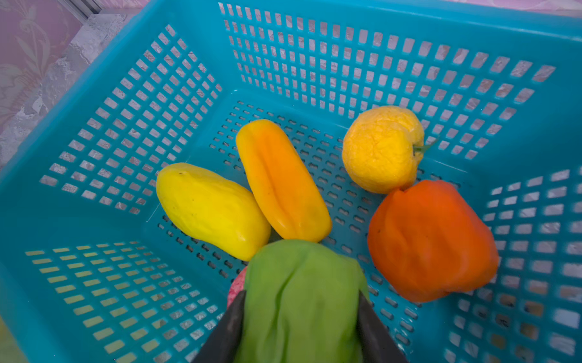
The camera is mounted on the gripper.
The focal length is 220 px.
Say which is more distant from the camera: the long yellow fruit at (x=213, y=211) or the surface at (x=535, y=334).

The long yellow fruit at (x=213, y=211) is the more distant one.

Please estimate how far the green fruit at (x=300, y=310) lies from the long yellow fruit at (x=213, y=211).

The distance is about 118mm.

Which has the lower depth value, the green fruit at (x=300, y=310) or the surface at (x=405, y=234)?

Looks like the green fruit at (x=300, y=310).

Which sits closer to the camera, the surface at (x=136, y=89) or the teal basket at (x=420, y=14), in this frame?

Should be the teal basket at (x=420, y=14).

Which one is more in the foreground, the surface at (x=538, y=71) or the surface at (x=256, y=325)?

The surface at (x=256, y=325) is nearer the lens.

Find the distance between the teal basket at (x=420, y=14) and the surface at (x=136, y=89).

The distance is about 232mm.

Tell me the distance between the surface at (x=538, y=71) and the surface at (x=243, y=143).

Somewhere around 203mm.

